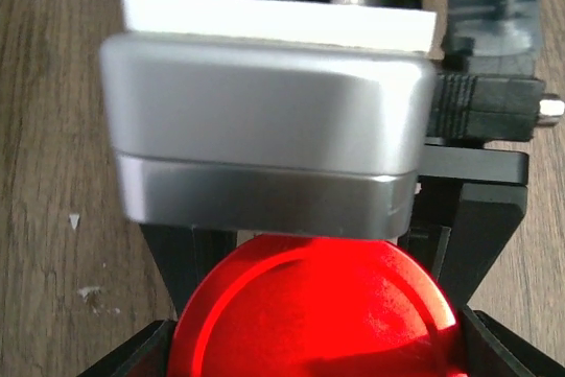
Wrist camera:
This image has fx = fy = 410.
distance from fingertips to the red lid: 17 millimetres
